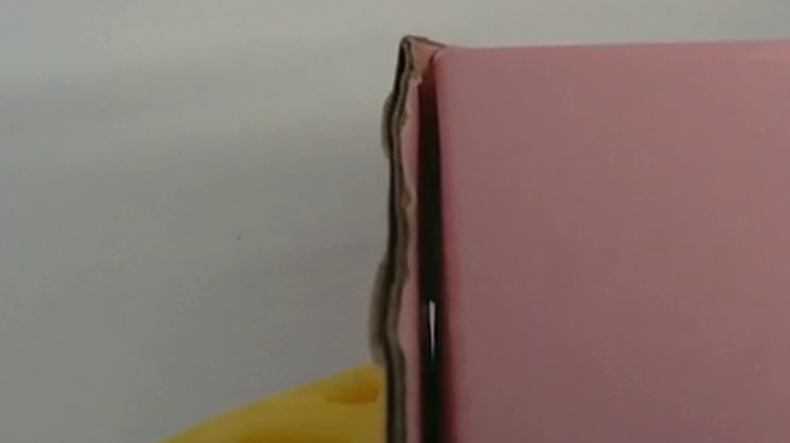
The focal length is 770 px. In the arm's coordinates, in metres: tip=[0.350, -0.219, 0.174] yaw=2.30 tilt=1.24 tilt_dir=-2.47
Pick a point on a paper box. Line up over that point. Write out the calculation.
Paper box: at (720, 296)
Going straight down, the gripper lands at: (466, 396)
Gap right in the image ≈ 0.015 m
Gap up in the image ≈ -0.007 m, ignoring height (the point only appears above the landing spot because of the viewpoint)
Image right, in the arm's axes = (cos(yaw), sin(yaw)) = (cos(2.30), sin(2.30)) = (-0.666, 0.746)
Image up, in the arm's axes = (-sin(yaw), cos(yaw)) = (-0.746, -0.666)
Move = gap right × image right + gap up × image up = 0.015 × (-0.666, 0.746) + (-0.007) × (-0.746, -0.666) = (-0.005, 0.016) m
Target = tip + move = (0.350, -0.219) + (-0.005, 0.016) = (0.345, -0.203) m
Length of the move = √((-0.005)² + 0.016²) = 0.017 m
Lined up to begin with (within 0.02 m)? 0.017 < 0.02, so yes
